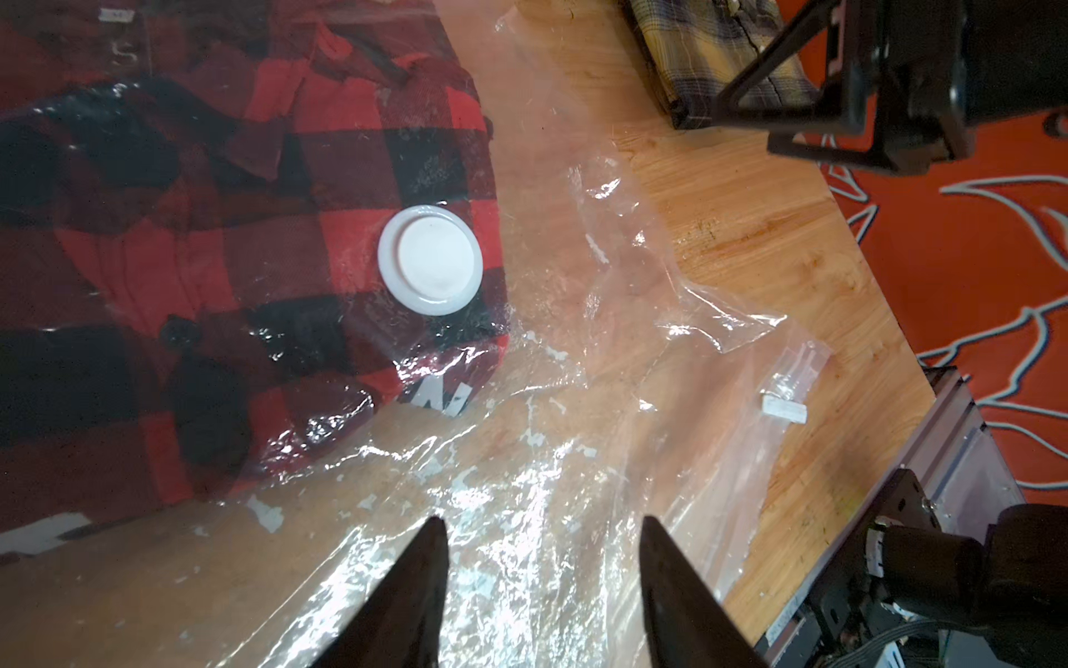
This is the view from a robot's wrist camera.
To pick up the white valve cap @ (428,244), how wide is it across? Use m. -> Around 0.049 metres, I'd say.
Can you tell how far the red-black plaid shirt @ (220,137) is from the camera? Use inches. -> The depth is 6.0 inches.
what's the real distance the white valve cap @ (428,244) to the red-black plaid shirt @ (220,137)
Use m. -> Roughly 0.090 metres.
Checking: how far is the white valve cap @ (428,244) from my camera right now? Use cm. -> Looks like 17.8 centimetres.
